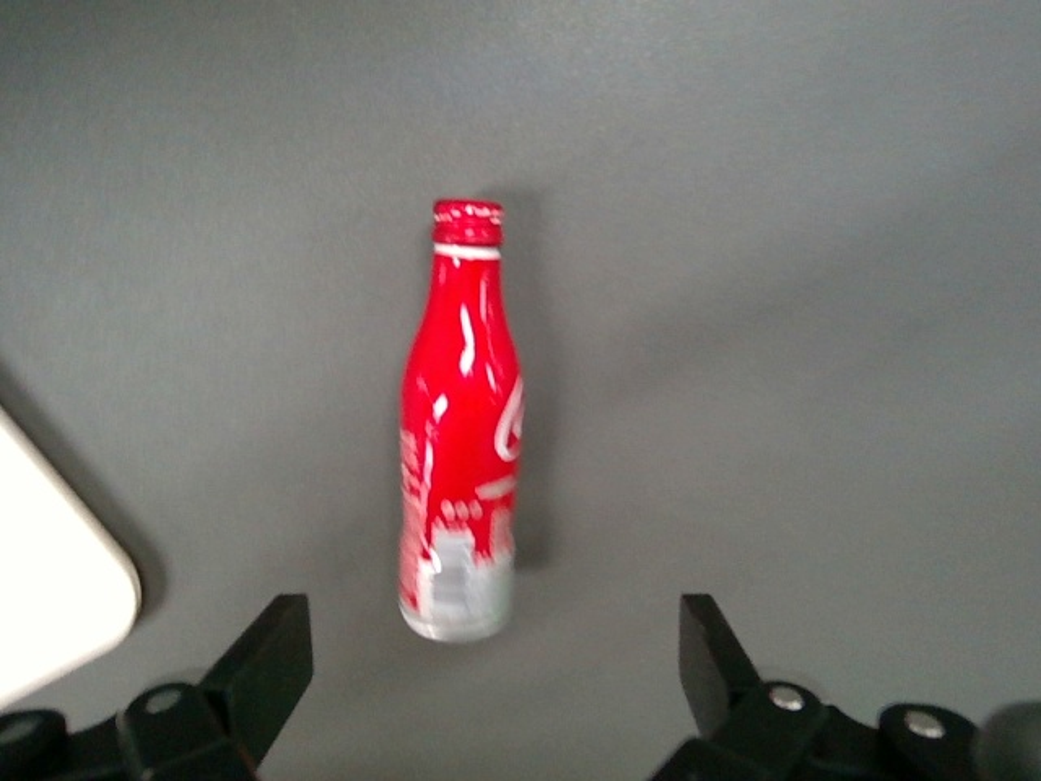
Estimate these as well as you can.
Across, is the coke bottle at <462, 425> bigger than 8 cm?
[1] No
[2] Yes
1
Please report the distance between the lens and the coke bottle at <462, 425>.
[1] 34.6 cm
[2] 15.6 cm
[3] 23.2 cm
3
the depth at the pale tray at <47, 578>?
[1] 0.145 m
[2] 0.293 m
2
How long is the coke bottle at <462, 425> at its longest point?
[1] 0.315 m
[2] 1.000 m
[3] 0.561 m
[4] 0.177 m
4
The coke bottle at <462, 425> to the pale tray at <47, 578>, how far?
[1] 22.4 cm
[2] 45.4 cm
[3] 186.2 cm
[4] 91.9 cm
1
